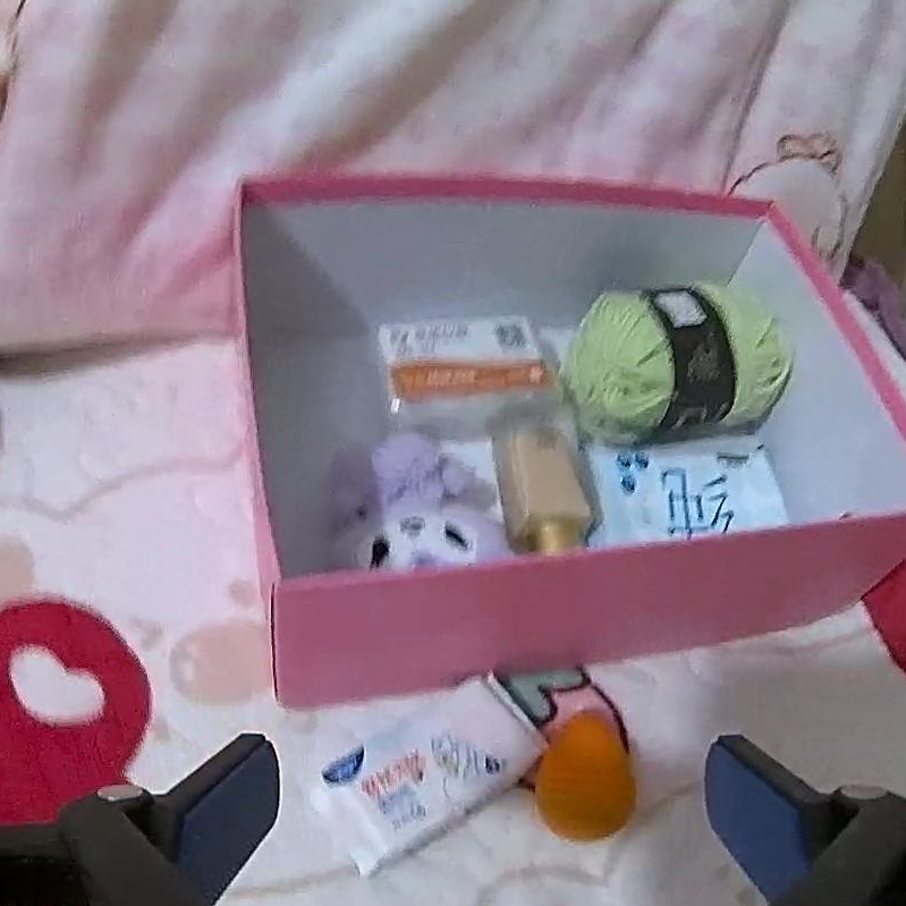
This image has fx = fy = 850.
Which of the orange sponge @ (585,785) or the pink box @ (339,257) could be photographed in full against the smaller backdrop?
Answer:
The orange sponge
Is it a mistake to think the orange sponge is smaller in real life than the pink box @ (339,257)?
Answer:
No
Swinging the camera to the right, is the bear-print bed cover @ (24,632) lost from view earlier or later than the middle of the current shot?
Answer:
Earlier
